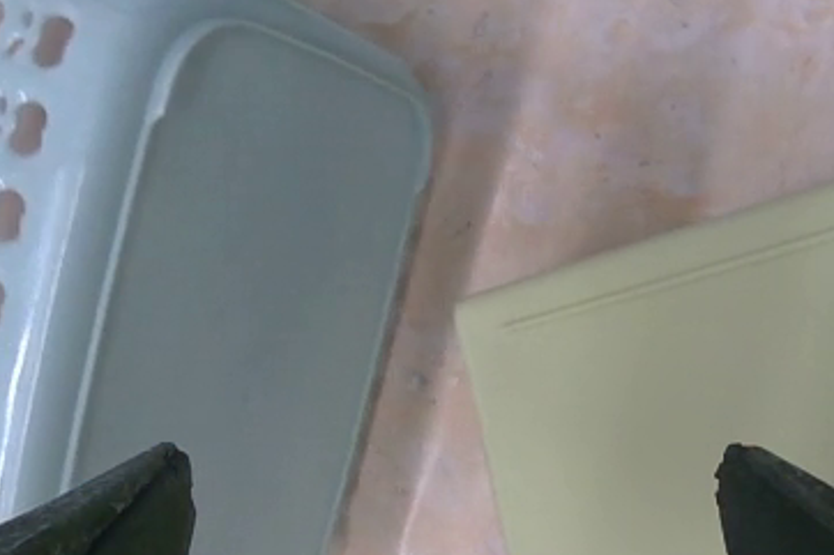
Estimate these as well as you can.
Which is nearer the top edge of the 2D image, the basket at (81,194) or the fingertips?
the basket at (81,194)
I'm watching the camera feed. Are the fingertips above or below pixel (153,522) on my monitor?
above
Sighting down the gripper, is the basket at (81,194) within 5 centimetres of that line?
no
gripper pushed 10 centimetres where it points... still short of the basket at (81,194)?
no
